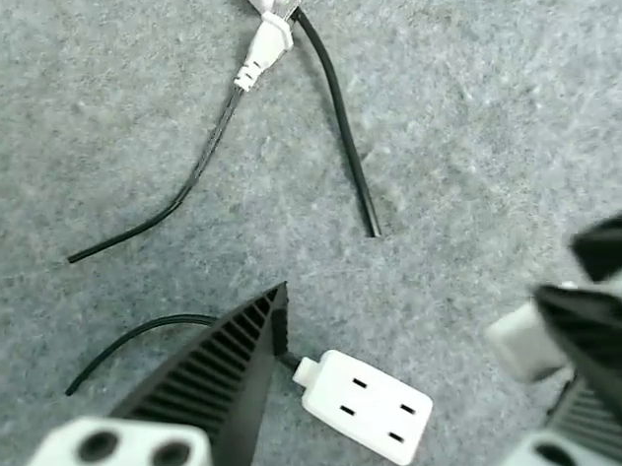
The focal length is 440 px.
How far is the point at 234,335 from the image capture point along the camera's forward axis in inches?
4.22

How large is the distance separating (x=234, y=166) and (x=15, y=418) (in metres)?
0.155

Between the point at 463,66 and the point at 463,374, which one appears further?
the point at 463,66

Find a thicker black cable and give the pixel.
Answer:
[342, 126]

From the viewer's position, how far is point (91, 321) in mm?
212

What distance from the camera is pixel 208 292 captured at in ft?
0.694

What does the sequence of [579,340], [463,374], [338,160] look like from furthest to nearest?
[338,160] > [463,374] > [579,340]

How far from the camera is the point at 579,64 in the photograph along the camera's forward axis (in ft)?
0.747

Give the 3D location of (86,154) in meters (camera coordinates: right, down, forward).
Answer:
(-0.116, -0.041, 0.230)

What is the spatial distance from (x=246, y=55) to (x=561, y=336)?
215 mm

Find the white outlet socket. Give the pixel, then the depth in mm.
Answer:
[366, 405], 180 mm

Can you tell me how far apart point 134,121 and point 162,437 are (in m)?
0.198

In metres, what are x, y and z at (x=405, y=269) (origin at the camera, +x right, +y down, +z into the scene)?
(0.045, 0.017, 0.210)

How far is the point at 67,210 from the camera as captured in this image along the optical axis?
225 millimetres

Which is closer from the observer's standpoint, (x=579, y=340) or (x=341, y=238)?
(x=579, y=340)

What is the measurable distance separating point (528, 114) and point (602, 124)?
0.117ft

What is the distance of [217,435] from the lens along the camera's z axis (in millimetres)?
80

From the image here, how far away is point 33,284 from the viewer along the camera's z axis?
21.8 centimetres

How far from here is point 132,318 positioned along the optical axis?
21.1 centimetres
